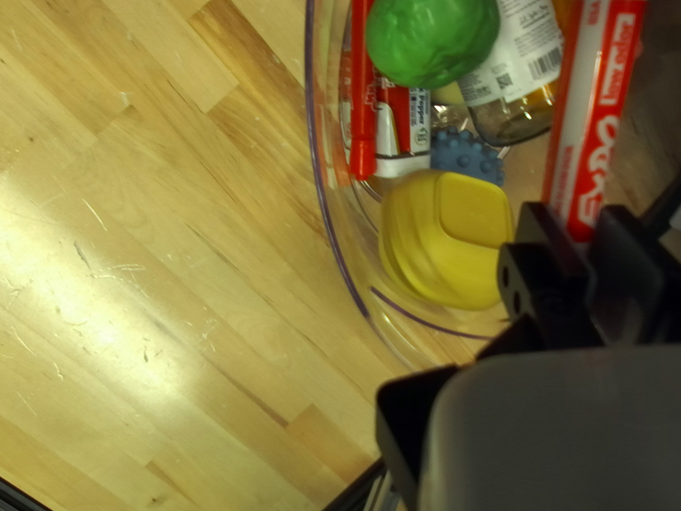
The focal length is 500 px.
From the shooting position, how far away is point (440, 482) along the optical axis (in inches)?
2.57

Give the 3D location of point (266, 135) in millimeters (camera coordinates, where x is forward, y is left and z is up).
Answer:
(396, 58, 94)

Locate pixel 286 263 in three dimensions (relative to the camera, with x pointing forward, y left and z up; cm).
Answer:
(42.4, 4.5, -0.7)

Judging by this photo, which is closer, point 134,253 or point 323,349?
point 134,253

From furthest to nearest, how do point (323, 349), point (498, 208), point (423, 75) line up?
point (323, 349) > point (498, 208) > point (423, 75)

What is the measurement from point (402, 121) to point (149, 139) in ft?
0.627

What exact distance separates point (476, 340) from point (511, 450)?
0.430 metres

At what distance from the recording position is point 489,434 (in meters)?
0.066

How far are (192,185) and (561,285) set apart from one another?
13.01 inches

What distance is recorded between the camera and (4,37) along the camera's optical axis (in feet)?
1.141

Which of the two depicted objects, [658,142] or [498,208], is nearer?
[498,208]

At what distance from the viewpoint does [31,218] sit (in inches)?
14.92

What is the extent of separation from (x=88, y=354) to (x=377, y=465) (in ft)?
0.914

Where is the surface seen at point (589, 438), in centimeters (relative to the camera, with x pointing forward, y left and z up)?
(6.4, -3.2, -2.4)

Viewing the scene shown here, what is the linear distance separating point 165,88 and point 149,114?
23mm

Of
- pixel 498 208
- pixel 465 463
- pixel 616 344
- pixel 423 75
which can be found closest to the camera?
pixel 465 463

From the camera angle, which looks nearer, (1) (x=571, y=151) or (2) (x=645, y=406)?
(2) (x=645, y=406)

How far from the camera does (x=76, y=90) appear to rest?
0.364 metres

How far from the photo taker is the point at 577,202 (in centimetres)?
13.8

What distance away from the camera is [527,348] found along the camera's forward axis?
10.4cm

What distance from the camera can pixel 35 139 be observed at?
367 millimetres

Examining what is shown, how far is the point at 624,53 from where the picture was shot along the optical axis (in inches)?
4.93

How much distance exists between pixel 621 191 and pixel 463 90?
23.6 centimetres
